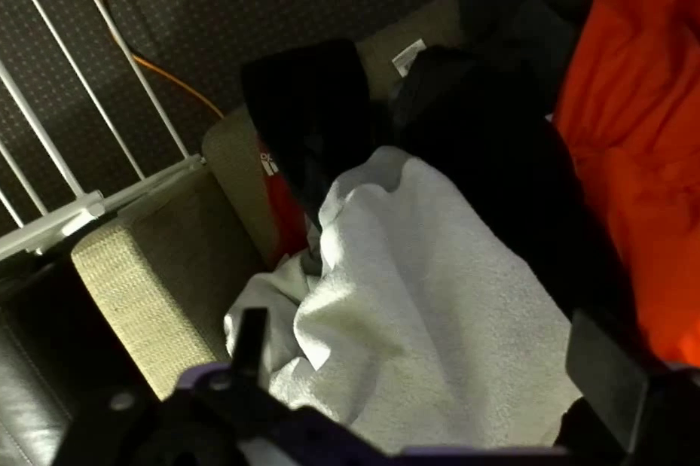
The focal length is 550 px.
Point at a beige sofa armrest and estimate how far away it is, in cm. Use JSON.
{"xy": [166, 262], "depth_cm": 66.1}
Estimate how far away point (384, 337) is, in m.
0.390
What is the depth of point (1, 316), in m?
0.693
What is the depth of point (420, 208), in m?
0.477
